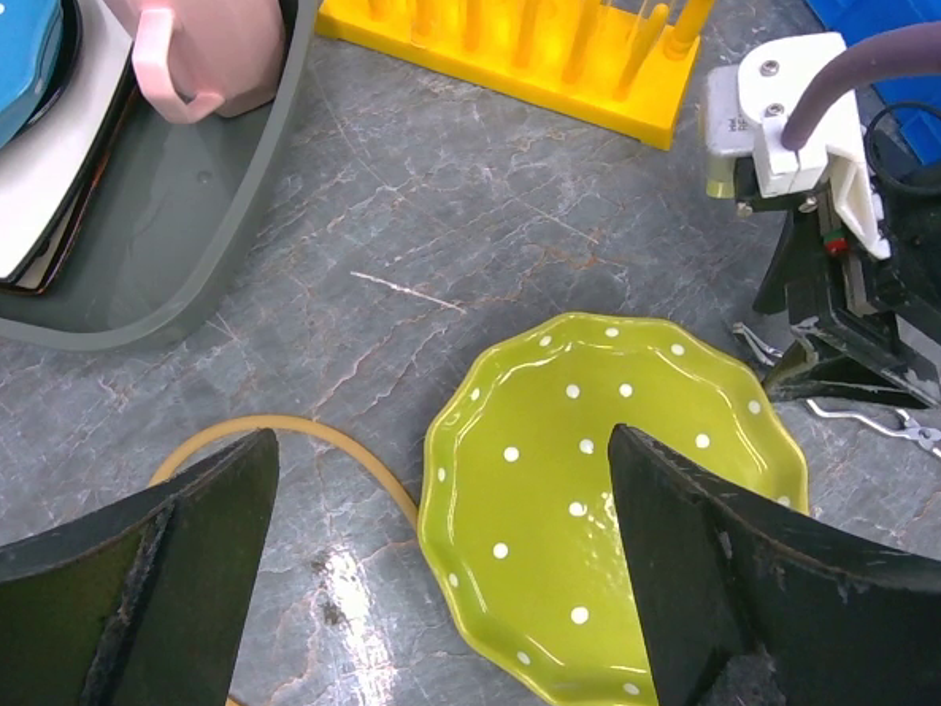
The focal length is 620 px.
Prompt: If the thin tan tube at (383,476) and the pink mug at (210,40) swapped places, on which side of the pink mug at (210,40) would the thin tan tube at (383,476) then be in the image, left or right?
Response: Left

Prompt: Which side of the thin tan tube at (383,476), right or left as the camera sees it, would you poke so that it slides closer to the pink mug at (210,40)?
Response: Right

Prompt: To reach the blue divided bin at (859,11) from the image centre, should the gripper move towards or away from the image's right edge?
Response: Towards

